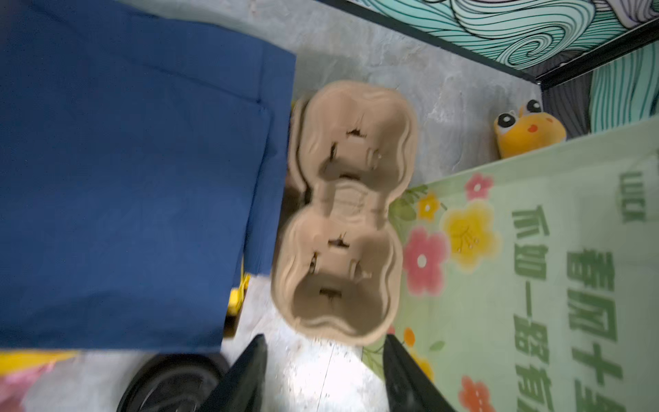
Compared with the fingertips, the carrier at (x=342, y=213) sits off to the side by 2 cm to the right.
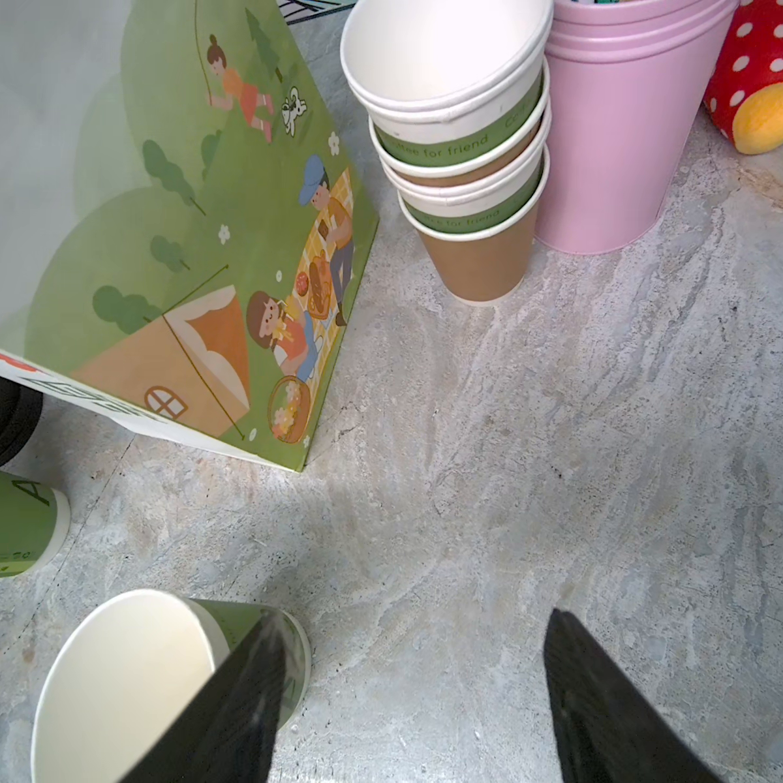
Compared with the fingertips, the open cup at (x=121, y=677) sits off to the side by 13 cm to the left.
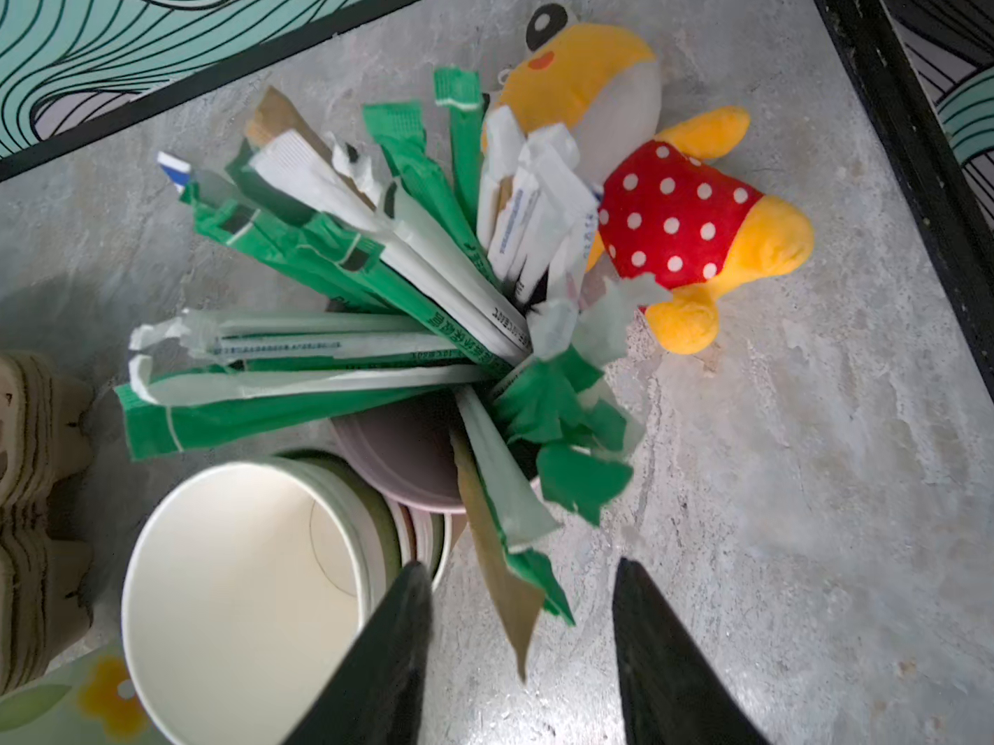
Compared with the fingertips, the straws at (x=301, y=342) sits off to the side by 7 cm to the left.
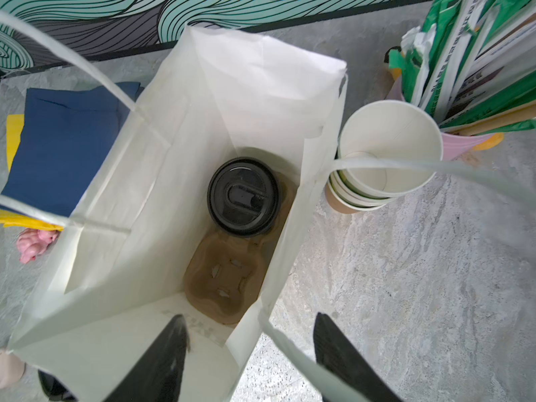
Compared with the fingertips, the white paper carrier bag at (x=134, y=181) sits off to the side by 8 cm to the left.
